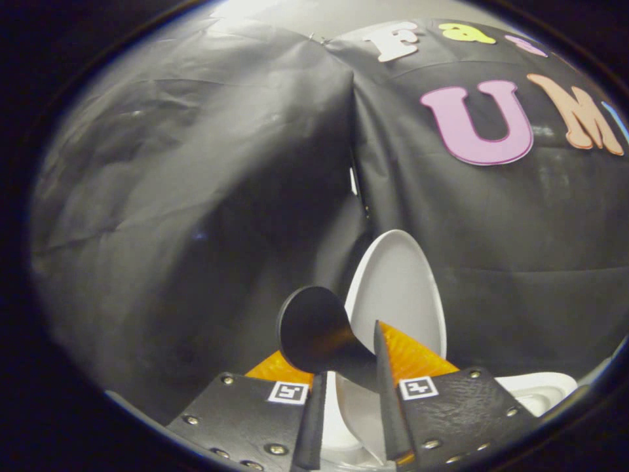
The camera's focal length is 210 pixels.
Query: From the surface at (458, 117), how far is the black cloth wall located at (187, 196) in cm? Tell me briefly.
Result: About 69.0 centimeters apart.
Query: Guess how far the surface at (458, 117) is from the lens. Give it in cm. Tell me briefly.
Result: 42.5 centimeters or so.
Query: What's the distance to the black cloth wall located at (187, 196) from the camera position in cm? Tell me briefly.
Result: Its depth is about 26.9 centimeters.
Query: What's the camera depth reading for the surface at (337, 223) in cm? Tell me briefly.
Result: Maybe 47.3 centimeters.
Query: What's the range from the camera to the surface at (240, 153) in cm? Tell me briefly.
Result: 32.6 centimeters or so.
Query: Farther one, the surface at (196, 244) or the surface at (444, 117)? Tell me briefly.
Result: The surface at (444, 117) sits farther back.
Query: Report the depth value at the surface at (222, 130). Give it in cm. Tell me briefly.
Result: Roughly 32.3 centimeters.
